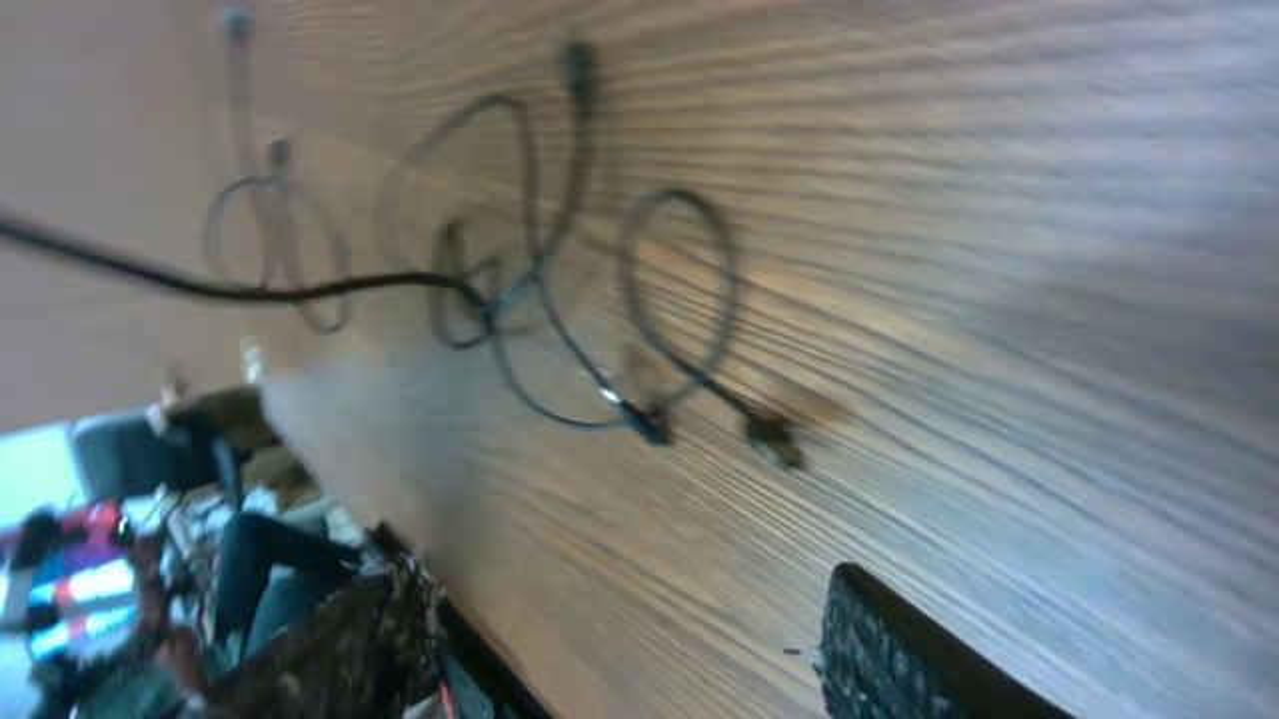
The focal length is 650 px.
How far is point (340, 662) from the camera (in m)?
0.065
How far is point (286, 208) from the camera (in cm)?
64.3
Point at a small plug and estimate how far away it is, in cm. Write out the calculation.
Location: (770, 438)
Edge pixels: (762, 415), (785, 469)
Apparent span = √((785 − 762)² + (469 − 415)²) = 59 px
Real span ≈ 2.3 cm
Depth = focal length × real span / apparent span = 650 × 2.3 / 59 = 25.3 cm
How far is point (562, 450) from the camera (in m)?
0.373
